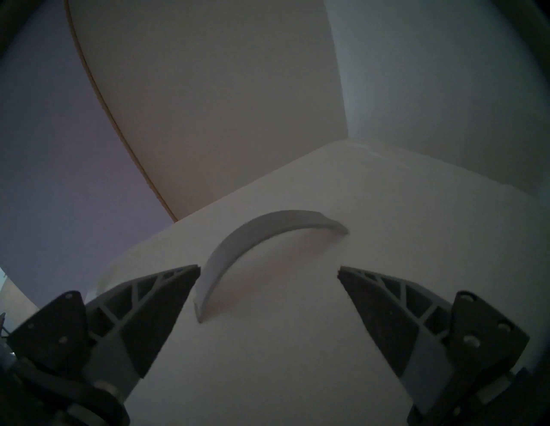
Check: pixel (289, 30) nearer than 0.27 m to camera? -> no
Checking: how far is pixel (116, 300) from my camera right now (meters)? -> Its depth is about 0.064 m.
